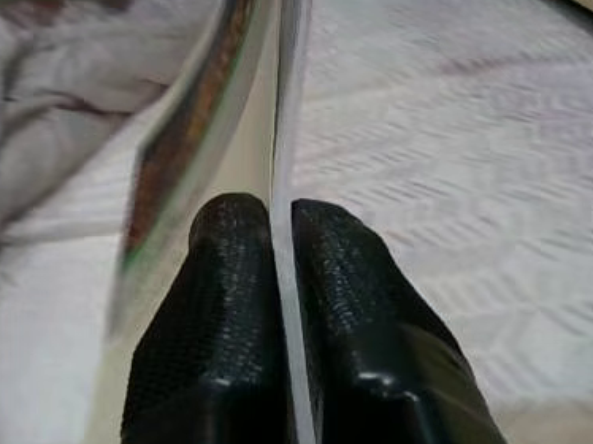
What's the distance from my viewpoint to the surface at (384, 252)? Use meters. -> I'd estimate 0.08 meters.
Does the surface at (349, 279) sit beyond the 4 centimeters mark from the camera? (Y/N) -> Y
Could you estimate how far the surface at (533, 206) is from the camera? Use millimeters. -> Estimated at 598 millimeters.
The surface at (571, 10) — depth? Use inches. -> About 37 inches.
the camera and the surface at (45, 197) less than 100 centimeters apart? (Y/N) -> Y
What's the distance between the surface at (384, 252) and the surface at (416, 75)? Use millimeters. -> Approximately 801 millimeters.
